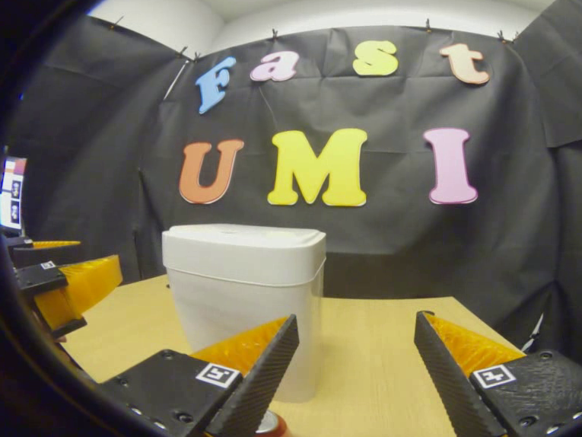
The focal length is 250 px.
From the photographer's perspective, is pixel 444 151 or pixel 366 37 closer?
pixel 444 151

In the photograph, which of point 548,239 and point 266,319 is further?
point 548,239

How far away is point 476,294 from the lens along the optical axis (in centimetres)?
60.1

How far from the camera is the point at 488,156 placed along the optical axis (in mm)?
575

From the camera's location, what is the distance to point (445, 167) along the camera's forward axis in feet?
2.075

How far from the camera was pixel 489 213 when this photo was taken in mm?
581

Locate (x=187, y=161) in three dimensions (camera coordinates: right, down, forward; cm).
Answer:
(-49.5, -27.9, 102.6)

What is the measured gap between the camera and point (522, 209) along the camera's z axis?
1.721 ft

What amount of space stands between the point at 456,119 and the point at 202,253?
0.866 metres

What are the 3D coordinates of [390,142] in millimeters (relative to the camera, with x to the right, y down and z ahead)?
(322, -291, 724)

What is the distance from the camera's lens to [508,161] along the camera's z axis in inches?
21.44

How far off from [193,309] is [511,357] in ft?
1.029

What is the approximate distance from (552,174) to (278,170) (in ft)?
3.338

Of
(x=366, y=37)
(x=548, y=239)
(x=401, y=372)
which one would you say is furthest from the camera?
(x=366, y=37)

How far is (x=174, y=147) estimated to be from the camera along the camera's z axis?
1.066 meters

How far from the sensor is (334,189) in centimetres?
78.4

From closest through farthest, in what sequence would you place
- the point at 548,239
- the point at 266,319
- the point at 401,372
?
the point at 266,319 → the point at 401,372 → the point at 548,239

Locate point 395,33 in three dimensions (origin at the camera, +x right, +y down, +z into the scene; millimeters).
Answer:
(392, -981, 730)

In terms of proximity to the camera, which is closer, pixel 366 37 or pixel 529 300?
pixel 529 300

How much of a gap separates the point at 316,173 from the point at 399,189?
0.288 metres

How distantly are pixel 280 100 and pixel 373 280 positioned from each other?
2.807 feet

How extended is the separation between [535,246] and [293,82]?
3.915 feet

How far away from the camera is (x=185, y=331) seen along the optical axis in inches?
11.16
